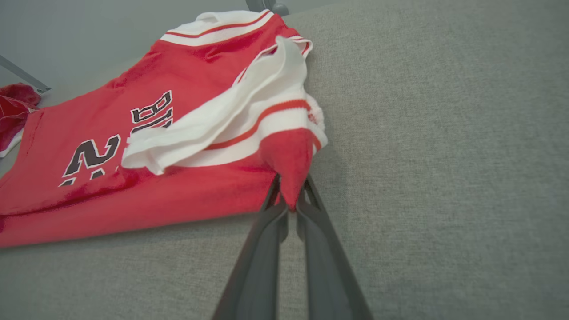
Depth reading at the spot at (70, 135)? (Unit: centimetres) 26.0
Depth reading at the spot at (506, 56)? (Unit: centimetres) 15.9
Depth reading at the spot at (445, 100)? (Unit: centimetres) 15.4
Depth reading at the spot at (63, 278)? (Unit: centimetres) 16.9
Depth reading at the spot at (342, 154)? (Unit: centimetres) 15.3
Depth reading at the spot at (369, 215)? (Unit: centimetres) 13.1
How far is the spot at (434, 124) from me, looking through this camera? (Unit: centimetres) 14.7
